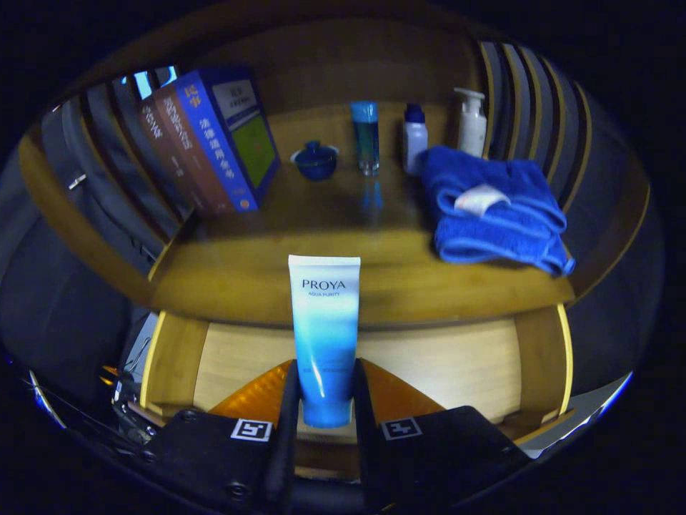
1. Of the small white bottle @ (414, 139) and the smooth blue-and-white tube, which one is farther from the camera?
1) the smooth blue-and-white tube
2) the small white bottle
2) the small white bottle
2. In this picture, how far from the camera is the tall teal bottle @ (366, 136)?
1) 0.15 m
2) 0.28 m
2) 0.28 m
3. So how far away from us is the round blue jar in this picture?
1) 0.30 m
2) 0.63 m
1) 0.30 m
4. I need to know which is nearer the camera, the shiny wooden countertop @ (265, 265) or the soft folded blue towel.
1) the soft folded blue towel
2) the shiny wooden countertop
1) the soft folded blue towel
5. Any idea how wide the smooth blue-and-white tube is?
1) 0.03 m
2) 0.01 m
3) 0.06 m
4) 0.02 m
1) 0.03 m
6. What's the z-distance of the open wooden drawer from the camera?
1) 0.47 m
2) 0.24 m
2) 0.24 m
